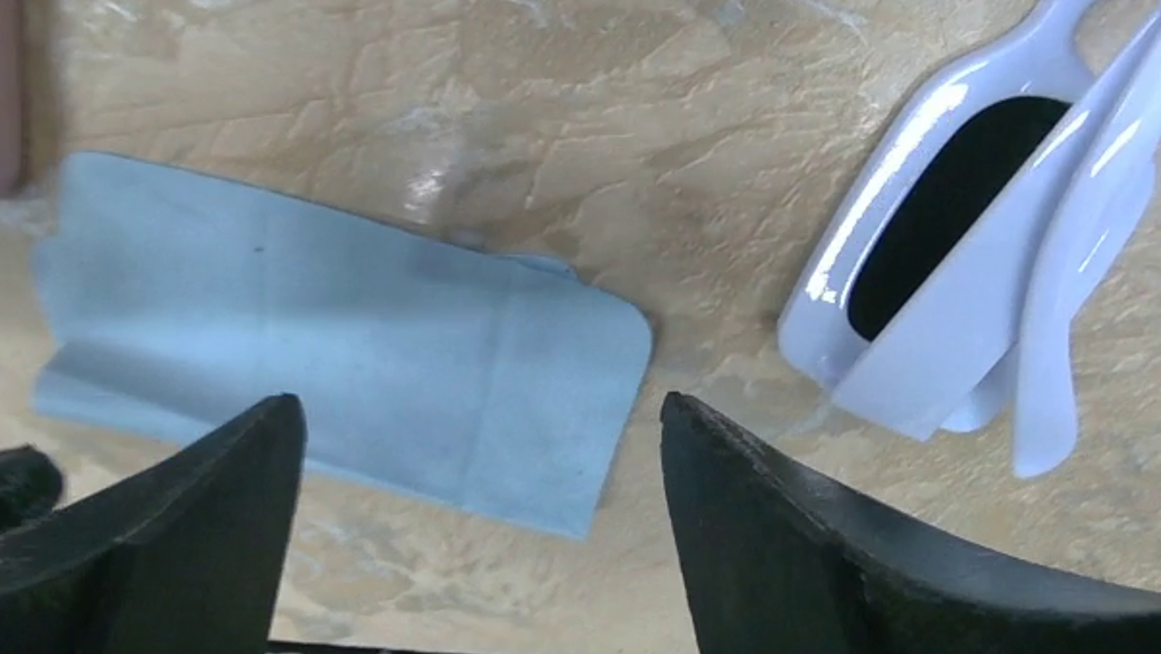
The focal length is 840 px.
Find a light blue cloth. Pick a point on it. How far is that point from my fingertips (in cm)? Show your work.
Where the fingertips would meet: at (473, 463), depth ≈ 14.8 cm
Light blue cloth: at (232, 294), depth ≈ 19.6 cm
Forward = object depth − fingertip depth = 19.6 − 14.8 = 4.8 cm
Right of the fingertips ≈ -5.7 cm
Down from the fingertips ≈ -3.1 cm
Straight-line distance = √(forward² + right² + down²) = √(4.8² + (-5.7)² + (-3.1)²) = 8.1 cm
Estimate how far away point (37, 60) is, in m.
0.181
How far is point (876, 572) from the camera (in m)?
0.071
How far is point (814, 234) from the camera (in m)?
0.158
